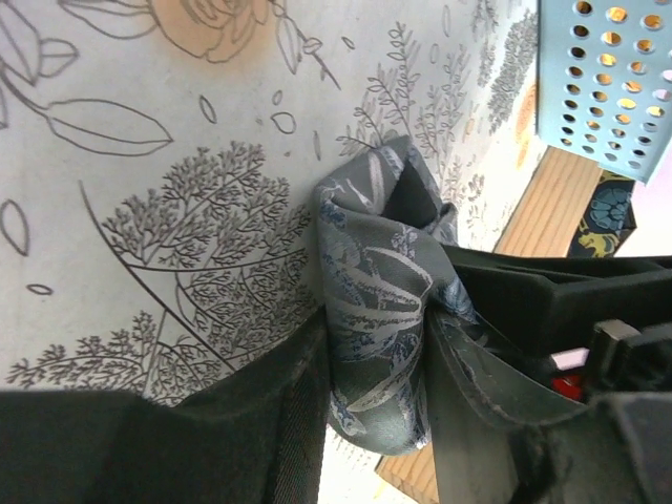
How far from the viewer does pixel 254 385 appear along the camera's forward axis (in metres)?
0.081

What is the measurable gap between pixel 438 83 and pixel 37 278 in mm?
139

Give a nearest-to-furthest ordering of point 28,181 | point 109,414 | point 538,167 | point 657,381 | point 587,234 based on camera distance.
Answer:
point 109,414
point 28,181
point 657,381
point 587,234
point 538,167

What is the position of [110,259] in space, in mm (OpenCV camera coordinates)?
(-40, 1, 85)

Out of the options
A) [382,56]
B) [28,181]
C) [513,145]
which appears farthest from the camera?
[513,145]

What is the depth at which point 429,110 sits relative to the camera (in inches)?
6.57

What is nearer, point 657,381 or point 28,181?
point 28,181

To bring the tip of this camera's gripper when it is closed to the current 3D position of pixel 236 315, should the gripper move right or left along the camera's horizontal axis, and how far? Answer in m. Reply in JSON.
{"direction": "left", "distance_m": 0.040}

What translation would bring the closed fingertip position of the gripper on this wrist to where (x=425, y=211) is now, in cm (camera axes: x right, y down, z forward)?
(2.0, -3.5, 2.0)

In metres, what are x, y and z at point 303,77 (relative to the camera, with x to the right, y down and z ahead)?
(-0.007, -0.041, 0.107)

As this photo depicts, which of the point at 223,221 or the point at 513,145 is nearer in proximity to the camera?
the point at 223,221

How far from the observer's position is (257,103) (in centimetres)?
9.8

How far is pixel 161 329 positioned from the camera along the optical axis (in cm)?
10.1

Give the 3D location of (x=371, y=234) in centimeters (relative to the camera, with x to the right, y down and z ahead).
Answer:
(0.9, -0.4, 11.7)

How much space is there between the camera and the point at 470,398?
71 millimetres

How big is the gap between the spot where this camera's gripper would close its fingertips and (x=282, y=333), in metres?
0.031

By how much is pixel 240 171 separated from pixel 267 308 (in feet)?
0.143

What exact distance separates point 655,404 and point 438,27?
0.478 feet

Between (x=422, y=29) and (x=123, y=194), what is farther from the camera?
(x=422, y=29)

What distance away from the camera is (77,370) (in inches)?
3.47

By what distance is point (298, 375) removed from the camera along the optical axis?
8.8 centimetres

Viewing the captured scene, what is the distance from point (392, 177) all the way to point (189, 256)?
0.246 feet

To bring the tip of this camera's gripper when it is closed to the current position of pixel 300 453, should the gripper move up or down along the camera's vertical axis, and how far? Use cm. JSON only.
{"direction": "down", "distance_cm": 2.0}

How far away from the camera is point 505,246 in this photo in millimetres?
358

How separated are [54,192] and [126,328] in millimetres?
32

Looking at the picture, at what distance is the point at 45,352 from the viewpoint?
0.082 meters
